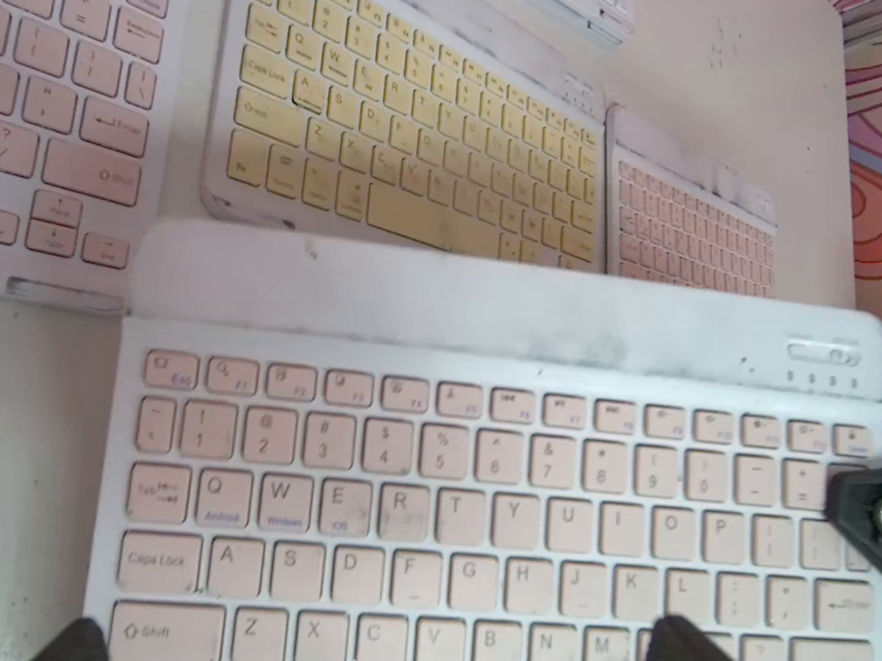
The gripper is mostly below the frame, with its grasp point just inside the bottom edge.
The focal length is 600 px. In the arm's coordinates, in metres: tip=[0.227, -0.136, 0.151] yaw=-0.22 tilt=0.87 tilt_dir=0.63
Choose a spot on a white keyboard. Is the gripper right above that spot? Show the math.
White keyboard: at (423, 488)
Where the gripper would land: (188, 556)
Error right in the image ≈ 0.057 m
Error up in the image ≈ 0.015 m
Image right, in the arm's axes = (cos(yaw), sin(yaw)) = (cos(-0.22), sin(-0.22)) = (0.976, -0.218)
Image up, in the arm's axes = (-sin(yaw), cos(yaw)) = (0.218, 0.976)
Move = error right × image right + error up × image up = 0.057 × (0.976, -0.218) + 0.015 × (0.218, 0.976) = (0.059, 0.002) m
Target = tip + move = (0.227, -0.136) + (0.059, 0.002) = (0.286, -0.134) m
Length of the move = √(0.059² + 0.002²) = 0.059 m
Lined up (within 0.02 m)? 0.059 ≥ 0.02, so no
